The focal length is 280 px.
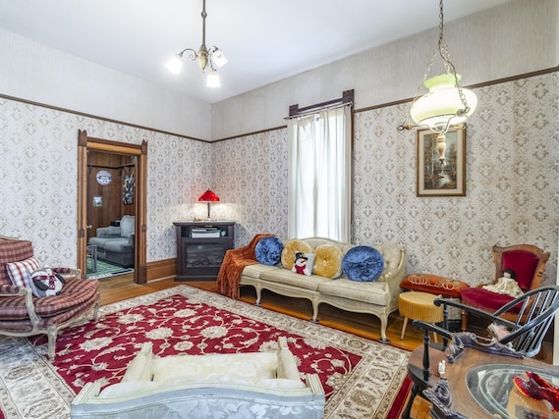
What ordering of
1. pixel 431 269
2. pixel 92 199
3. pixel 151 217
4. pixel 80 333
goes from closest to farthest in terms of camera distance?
1. pixel 80 333
2. pixel 431 269
3. pixel 151 217
4. pixel 92 199

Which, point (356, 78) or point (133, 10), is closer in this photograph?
point (133, 10)

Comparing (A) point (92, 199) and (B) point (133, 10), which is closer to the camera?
(B) point (133, 10)

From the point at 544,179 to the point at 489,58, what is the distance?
4.81 feet

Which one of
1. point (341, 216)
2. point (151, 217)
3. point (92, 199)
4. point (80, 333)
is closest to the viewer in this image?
point (80, 333)

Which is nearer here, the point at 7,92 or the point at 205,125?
the point at 7,92

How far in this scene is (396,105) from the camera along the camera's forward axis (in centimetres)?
384

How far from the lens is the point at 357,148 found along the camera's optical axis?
4.19 meters

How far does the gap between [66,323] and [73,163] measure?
2.49 meters

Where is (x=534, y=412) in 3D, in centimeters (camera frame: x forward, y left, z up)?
(119, -104, -83)

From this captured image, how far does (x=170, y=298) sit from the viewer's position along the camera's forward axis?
163 inches

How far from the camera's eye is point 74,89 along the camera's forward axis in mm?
4077

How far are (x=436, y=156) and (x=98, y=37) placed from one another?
4.67m

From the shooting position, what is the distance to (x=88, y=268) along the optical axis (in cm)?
603

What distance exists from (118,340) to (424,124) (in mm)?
3488

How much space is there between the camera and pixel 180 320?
3383 mm

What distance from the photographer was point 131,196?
26.0 ft

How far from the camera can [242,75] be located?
4.76m

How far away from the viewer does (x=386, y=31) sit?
3621 millimetres

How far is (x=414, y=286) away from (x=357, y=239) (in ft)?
3.43

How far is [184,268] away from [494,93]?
5275mm

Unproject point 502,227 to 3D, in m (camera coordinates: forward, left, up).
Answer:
(3.18, -2.45, -0.19)

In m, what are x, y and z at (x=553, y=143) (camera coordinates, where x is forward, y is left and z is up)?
(2.92, -2.74, 0.66)
